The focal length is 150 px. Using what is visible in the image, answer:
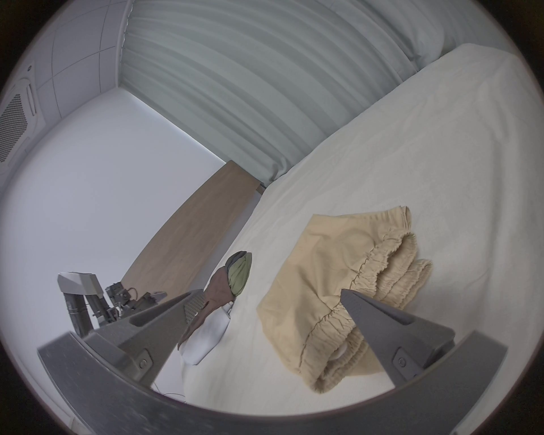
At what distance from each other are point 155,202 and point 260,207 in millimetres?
825

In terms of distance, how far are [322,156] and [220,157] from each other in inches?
40.58

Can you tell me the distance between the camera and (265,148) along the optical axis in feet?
3.85

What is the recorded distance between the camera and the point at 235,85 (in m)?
0.81

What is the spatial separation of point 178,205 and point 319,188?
1058 mm

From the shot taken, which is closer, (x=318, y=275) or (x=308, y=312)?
(x=308, y=312)

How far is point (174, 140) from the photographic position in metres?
1.19

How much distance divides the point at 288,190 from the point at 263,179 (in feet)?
2.07

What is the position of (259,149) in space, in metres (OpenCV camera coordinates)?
(-0.096, -0.585, 1.184)

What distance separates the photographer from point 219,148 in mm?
1251

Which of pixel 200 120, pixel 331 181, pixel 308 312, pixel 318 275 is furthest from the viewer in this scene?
pixel 200 120

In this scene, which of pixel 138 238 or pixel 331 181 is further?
pixel 138 238

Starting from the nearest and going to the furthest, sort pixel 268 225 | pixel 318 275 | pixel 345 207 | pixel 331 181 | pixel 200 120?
pixel 318 275 → pixel 345 207 → pixel 331 181 → pixel 268 225 → pixel 200 120

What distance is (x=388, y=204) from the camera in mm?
209

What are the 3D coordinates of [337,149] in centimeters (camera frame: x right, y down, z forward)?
(30.2, -31.6, 60.4)

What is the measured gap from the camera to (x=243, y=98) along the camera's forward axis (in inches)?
35.67

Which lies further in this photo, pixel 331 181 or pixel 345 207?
pixel 331 181

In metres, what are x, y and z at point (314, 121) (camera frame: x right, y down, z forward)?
(0.298, -0.659, 0.870)

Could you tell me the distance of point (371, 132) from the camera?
42.3cm

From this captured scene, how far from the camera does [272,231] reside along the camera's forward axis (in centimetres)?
57.7

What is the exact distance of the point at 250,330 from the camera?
286 millimetres

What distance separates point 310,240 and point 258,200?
3.816 ft

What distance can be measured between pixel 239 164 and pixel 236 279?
1.11 meters
